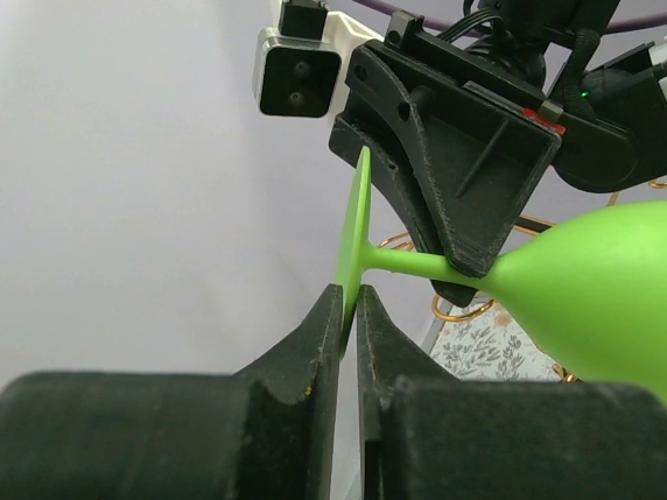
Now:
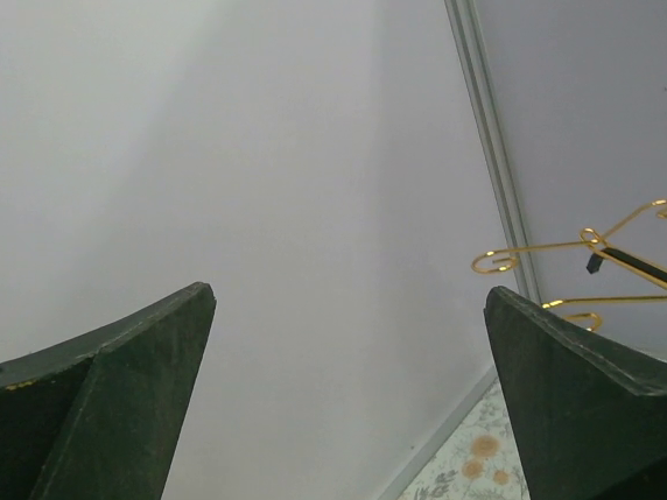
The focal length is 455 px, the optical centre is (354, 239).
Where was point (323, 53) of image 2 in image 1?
[164, 71]
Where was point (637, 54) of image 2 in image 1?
hidden
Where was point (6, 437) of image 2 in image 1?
on the gripper
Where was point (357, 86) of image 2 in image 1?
[212, 100]
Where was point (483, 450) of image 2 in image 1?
hidden
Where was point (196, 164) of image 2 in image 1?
[37, 225]
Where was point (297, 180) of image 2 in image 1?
[167, 214]
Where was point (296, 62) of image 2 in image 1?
[135, 86]
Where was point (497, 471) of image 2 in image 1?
hidden
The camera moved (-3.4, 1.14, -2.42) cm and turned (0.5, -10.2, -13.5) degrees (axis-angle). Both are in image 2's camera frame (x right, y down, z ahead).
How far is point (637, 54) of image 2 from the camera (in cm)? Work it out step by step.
Same point in image 1: hidden, so can't triangulate
Estimated depth ≈ 58.3 cm
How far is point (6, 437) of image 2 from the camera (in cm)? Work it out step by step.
Same point in image 1: it moves with the camera, so can't triangulate
Estimated depth ≈ 6.3 cm
